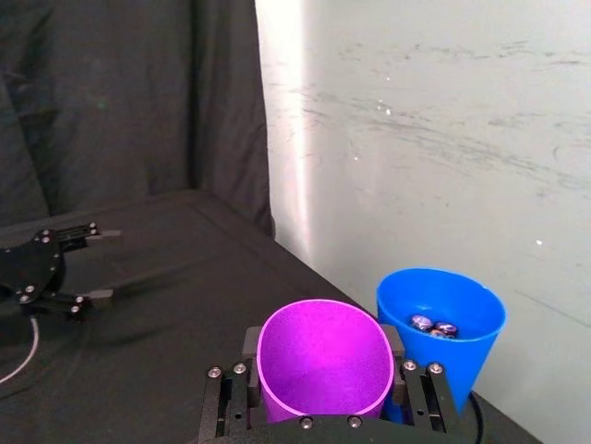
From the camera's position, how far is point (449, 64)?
56.4 cm

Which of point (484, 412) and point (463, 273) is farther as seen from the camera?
point (463, 273)

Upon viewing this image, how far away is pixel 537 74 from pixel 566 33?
49mm

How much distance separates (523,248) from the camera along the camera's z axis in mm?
536

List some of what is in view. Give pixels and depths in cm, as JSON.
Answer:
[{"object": "purple cup", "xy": [324, 361], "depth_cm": 16.9}, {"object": "blue cup", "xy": [448, 318], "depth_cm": 21.1}]

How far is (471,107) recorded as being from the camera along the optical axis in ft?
1.80

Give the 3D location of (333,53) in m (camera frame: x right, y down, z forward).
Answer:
(0.085, -0.369, 0.788)

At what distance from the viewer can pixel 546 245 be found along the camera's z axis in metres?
0.51

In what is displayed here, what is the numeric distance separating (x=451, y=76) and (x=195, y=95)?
0.52 metres

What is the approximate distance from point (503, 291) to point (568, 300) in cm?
9.1

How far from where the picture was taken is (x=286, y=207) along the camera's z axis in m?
1.15

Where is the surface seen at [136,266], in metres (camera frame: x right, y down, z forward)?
(-0.239, 0.067, 0.546)

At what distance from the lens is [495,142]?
533mm

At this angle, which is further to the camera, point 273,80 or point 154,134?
point 273,80

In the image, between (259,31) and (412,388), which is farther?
(259,31)

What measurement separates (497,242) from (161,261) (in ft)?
1.72

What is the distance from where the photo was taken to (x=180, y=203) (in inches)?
30.17

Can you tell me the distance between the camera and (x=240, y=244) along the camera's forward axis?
608 mm
